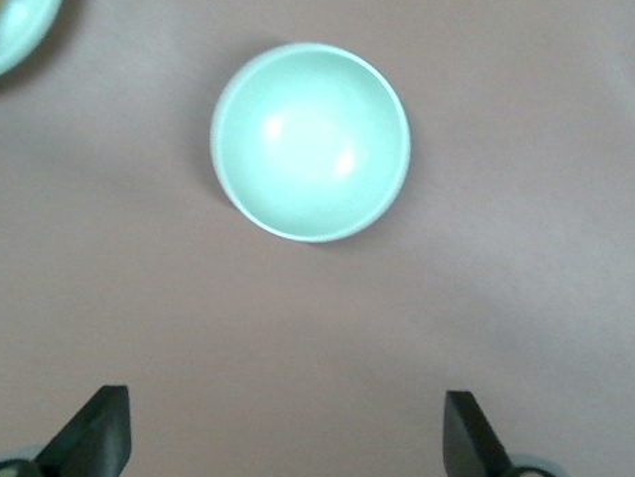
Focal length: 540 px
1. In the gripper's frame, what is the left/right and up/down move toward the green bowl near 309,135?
Move the gripper 1 millimeter to the right and 102 millimeters up.
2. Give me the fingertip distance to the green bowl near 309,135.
Close to 279 millimeters.
